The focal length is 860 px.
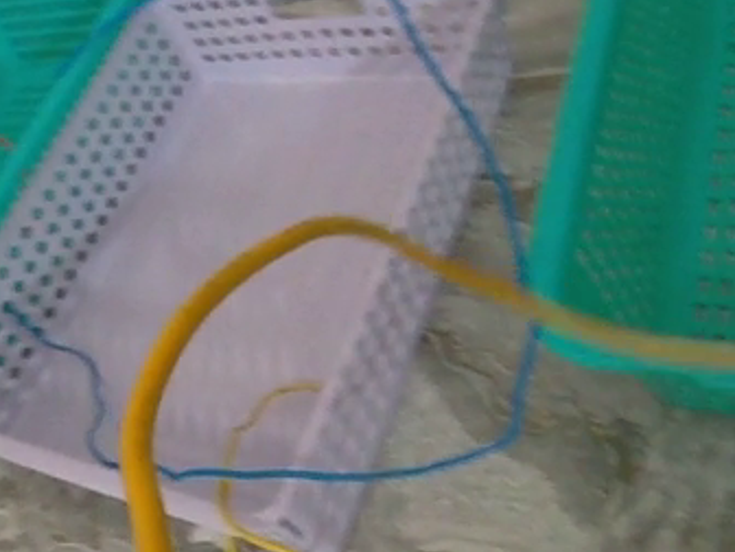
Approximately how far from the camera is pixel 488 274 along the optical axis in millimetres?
458

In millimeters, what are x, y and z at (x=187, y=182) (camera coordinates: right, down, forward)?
(-124, -64, 575)

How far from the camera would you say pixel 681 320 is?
404 mm

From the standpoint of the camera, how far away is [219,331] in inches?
19.35

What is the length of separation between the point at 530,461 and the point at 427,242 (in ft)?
0.38

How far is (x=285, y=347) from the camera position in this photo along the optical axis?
1.542 feet

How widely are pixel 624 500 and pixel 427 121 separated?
0.26 metres

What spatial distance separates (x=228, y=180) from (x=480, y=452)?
0.26 meters

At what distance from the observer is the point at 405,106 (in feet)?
1.79

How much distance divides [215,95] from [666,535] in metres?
0.42

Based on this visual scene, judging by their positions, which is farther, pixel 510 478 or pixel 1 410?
pixel 1 410

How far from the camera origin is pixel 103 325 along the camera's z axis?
526 millimetres

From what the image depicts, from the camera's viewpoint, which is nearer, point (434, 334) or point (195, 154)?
point (434, 334)

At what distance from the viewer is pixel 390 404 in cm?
42.0

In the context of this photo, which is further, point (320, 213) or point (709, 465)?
point (320, 213)

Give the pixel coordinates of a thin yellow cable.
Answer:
(145, 421)

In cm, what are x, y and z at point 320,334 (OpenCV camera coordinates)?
(-2.7, 3.2, 46.8)

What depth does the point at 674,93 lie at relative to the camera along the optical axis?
1.456 ft
